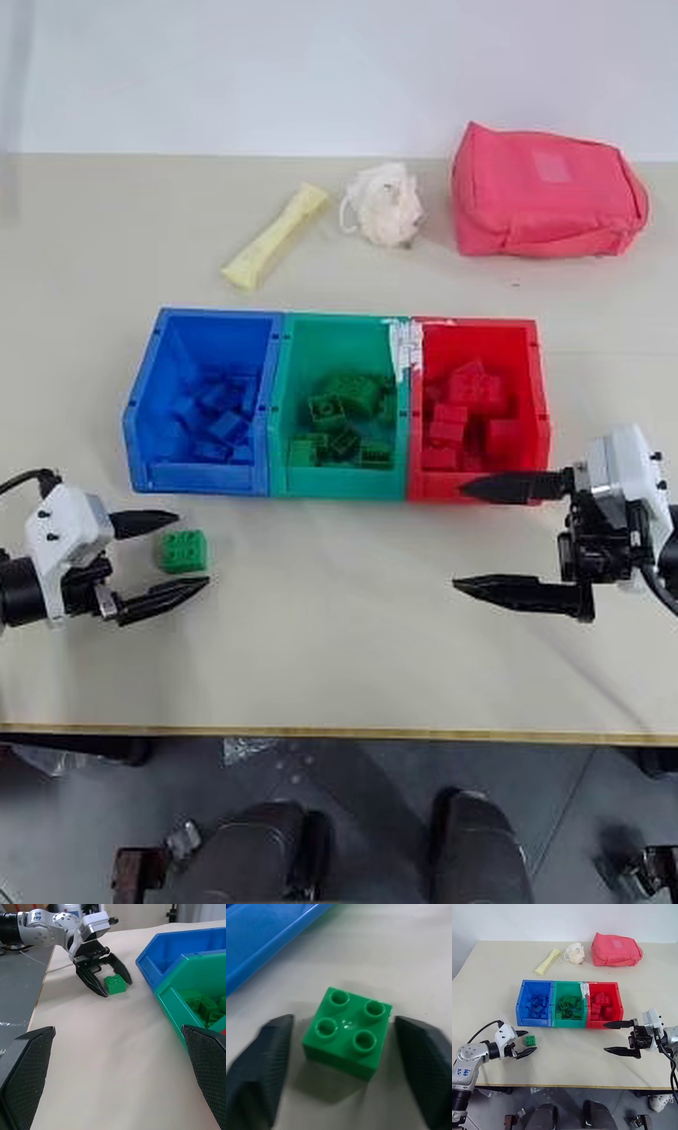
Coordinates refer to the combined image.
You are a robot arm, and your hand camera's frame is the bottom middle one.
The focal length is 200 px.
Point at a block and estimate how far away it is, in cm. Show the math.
Pixel: (348, 1032)
Edge pixels: (334, 1067), (363, 996)
Apparent span = sqrt((363 - 334)^2 + (1067 - 996)^2) = 77 px
Real span: about 3.4 cm
Distance from the camera = focal length * real span / apparent span = 200 * 3.4 / 77 = 8.8 cm
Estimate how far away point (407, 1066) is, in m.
0.088
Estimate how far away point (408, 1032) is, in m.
0.092
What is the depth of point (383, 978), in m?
0.119
